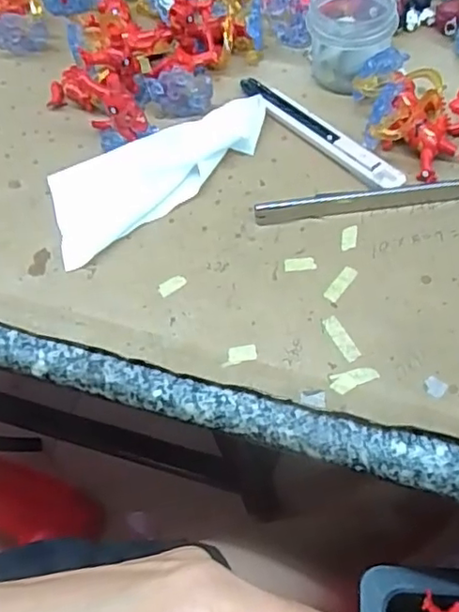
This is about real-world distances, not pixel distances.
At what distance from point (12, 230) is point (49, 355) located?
0.281ft

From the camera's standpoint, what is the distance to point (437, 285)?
29.6cm

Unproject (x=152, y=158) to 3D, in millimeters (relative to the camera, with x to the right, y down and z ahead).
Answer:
(-43, -85, 357)

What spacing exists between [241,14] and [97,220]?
7.15 inches

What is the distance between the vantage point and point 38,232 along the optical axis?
1.160ft

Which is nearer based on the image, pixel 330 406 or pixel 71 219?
pixel 330 406

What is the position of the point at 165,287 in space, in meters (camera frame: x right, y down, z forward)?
(-0.032, -0.009, 0.318)

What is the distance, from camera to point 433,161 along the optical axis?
1.114 ft

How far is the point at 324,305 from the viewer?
0.298 metres

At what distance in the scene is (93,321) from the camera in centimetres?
31.5

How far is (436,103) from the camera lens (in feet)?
1.152

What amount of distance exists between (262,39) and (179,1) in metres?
0.067

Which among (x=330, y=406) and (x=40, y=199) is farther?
(x=40, y=199)

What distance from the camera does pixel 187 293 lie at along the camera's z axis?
1.033ft

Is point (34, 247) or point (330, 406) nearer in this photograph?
point (330, 406)

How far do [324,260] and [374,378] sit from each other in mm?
74

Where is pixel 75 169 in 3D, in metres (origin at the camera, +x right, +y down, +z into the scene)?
(-0.088, -0.079, 0.365)

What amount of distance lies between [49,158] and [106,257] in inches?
3.68

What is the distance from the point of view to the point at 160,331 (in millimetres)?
306

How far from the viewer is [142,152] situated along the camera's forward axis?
0.361 meters

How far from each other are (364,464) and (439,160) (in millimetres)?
184
